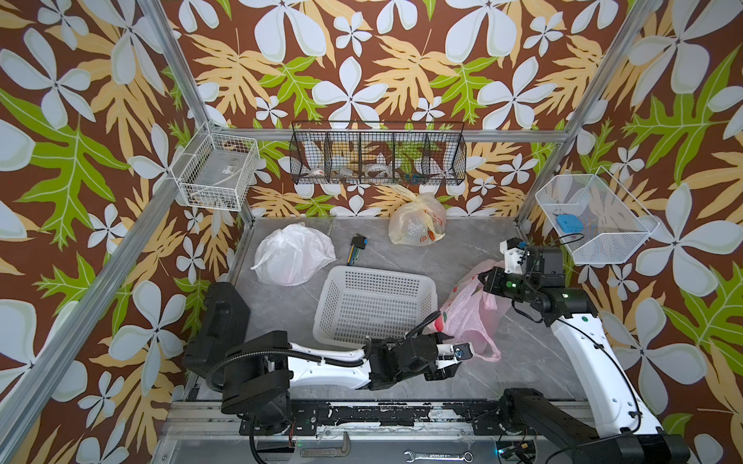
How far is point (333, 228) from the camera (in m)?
1.199
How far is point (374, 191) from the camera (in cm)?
115.5
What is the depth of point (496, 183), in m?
1.131
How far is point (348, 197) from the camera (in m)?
1.192
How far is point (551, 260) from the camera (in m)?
0.560
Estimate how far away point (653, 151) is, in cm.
66.9
